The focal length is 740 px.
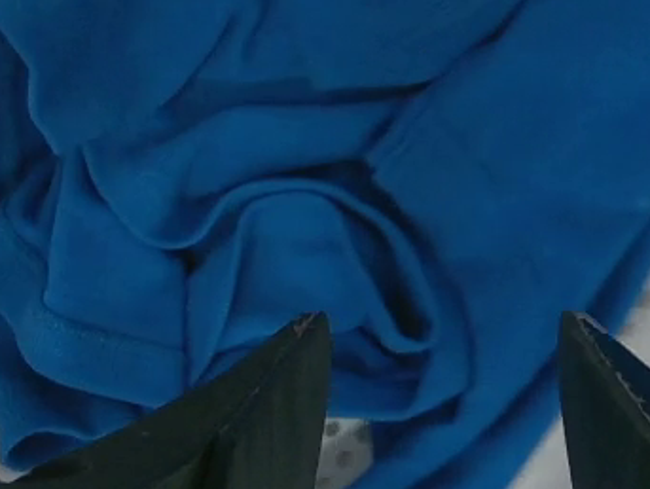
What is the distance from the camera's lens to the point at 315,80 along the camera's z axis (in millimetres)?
207

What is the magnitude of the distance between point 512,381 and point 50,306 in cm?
13.3

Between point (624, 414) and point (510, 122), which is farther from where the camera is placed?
point (510, 122)

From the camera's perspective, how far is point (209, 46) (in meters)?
0.21

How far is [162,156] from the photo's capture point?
0.689 feet

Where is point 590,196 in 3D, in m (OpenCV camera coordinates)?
(0.075, -0.014, 0.200)

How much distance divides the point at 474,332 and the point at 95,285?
0.11 meters

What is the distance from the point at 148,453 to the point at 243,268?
143 millimetres

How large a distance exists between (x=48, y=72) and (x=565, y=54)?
131 mm

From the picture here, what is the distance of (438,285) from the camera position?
21.4cm

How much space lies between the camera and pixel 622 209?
203 millimetres

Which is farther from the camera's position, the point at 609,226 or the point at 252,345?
the point at 252,345

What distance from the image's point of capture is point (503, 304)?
214 mm

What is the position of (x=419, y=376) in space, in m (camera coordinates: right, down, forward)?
(0.028, 0.039, 0.218)

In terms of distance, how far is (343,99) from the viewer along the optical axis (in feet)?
0.69

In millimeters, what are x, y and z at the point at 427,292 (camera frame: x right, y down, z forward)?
(30, 14, 212)

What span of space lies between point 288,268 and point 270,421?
0.12 meters

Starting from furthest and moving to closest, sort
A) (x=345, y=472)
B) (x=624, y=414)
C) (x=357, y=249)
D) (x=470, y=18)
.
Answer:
1. (x=345, y=472)
2. (x=357, y=249)
3. (x=470, y=18)
4. (x=624, y=414)

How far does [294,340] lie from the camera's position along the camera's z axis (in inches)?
5.01

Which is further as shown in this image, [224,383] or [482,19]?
[482,19]

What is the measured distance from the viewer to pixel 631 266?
219mm

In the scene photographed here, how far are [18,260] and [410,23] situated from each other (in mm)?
126

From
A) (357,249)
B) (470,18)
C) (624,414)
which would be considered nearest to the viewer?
(624,414)
